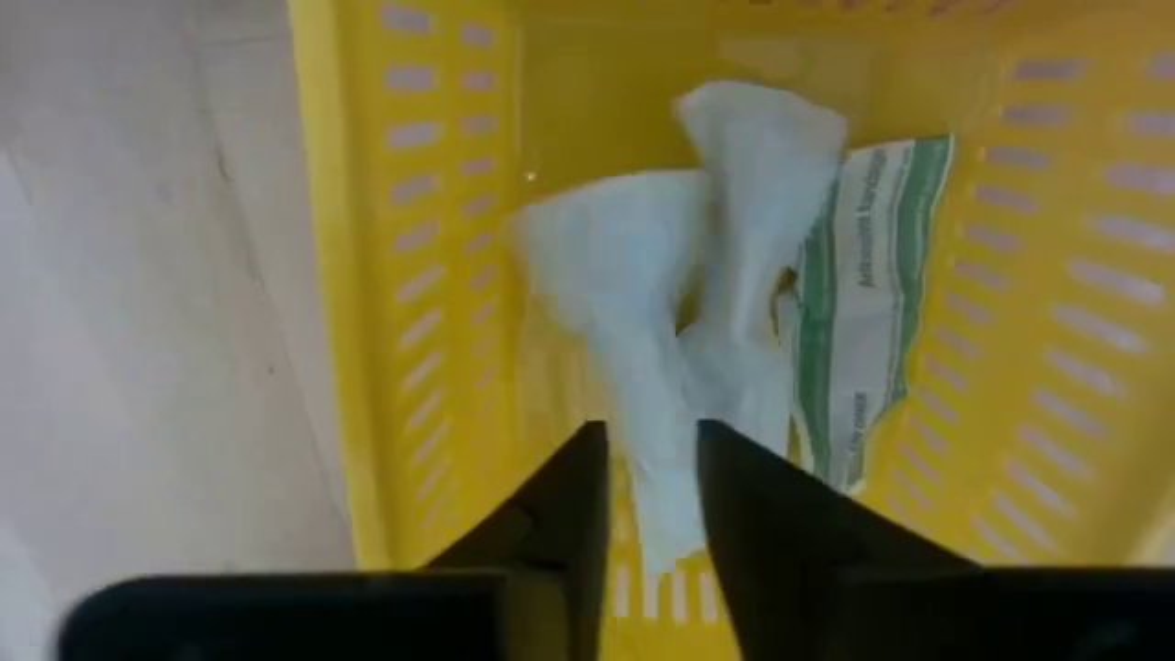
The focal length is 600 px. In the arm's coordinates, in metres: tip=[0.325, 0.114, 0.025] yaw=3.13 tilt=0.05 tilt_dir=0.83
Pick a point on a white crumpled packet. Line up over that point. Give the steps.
White crumpled packet: pixel (634, 296)
Where the gripper would land: (646, 437)
Gap right in the image ≈ -0.003 m
Gap up in the image ≈ 0.027 m
Image right, in the arm's axes = (cos(yaw), sin(yaw)) = (cos(3.13), sin(3.13)) = (-1.000, 0.012)
Image up, in the arm's axes = (-sin(yaw), cos(yaw)) = (-0.012, -1.000)
Move = gap right * image right + gap up * image up = -0.003 * (-1.000, 0.012) + 0.027 * (-0.012, -1.000) = (0.003, -0.027) m
Goal = tip + move = (0.325, 0.114) + (0.003, -0.027) = (0.328, 0.087) m
Distance to move = sqrt(0.003^2 + (-0.027)^2) = 0.027 m
Lined up already (within 0.02 m)? 0.027 >= 0.02, so no
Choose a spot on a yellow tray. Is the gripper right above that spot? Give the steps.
Yellow tray: pixel (351, 276)
Where the gripper would land: (646, 437)
Gap right in the image ≈ -0.037 m
Gap up in the image ≈ 0.040 m
Image right, in the arm's axes = (cos(yaw), sin(yaw)) = (cos(3.13), sin(3.13)) = (-1.000, 0.012)
Image up, in the arm's axes = (-sin(yaw), cos(yaw)) = (-0.012, -1.000)
Move = gap right * image right + gap up * image up = -0.037 * (-1.000, 0.012) + 0.040 * (-0.012, -1.000) = (0.037, -0.040) m
Goal = tip + move = (0.325, 0.114) + (0.037, -0.040) = (0.362, 0.074) m
Distance to move = sqrt(0.037^2 + (-0.040)^2) = 0.054 m
Lined up (within 0.02 m)? 0.054 >= 0.02, so no
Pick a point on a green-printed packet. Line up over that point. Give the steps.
Green-printed packet: pixel (861, 303)
Where the gripper would land: (646, 437)
Gap right in the image ≈ 0.041 m
Gap up in the image ≈ 0.022 m
Image right, in the arm's axes = (cos(yaw), sin(yaw)) = (cos(3.13), sin(3.13)) = (-1.000, 0.012)
Image up, in the arm's axes = (-sin(yaw), cos(yaw)) = (-0.012, -1.000)
Move = gap right * image right + gap up * image up = 0.041 * (-1.000, 0.012) + 0.022 * (-0.012, -1.000) = (-0.041, -0.022) m
Goal = tip + move = (0.325, 0.114) + (-0.041, -0.022) = (0.284, 0.092) m
Distance to move = sqrt((-0.041)^2 + (-0.022)^2) = 0.047 m
Lined up already (within 0.02 m)? 0.047 >= 0.02, so no
